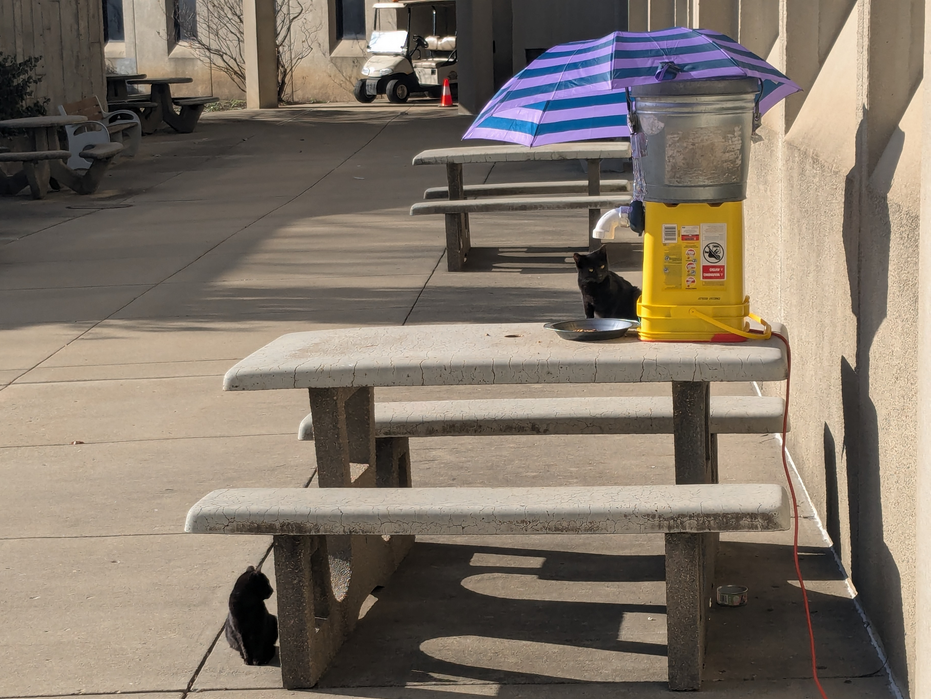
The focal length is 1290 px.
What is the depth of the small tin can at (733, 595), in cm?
398.6
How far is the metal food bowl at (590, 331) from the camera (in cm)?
385.2
